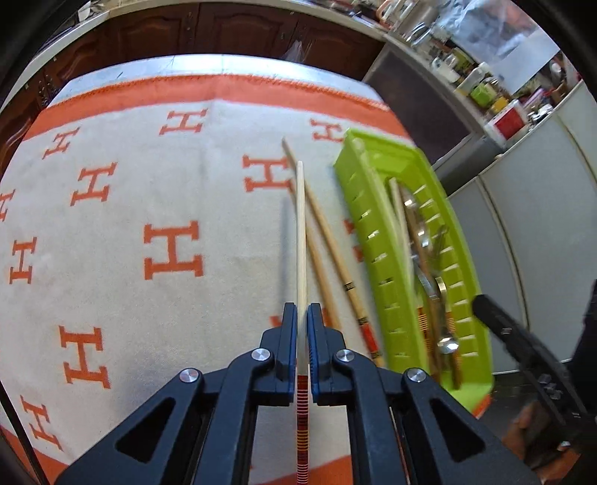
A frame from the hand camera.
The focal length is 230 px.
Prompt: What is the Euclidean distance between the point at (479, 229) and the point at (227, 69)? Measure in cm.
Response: 67.4 cm

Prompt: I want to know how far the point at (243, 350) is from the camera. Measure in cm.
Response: 14.2 cm

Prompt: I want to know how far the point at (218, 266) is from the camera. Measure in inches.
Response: 6.2 in

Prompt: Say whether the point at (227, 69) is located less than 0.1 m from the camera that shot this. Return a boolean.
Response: false

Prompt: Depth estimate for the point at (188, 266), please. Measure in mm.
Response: 150 mm

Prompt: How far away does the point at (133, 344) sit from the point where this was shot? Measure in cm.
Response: 11.7 cm

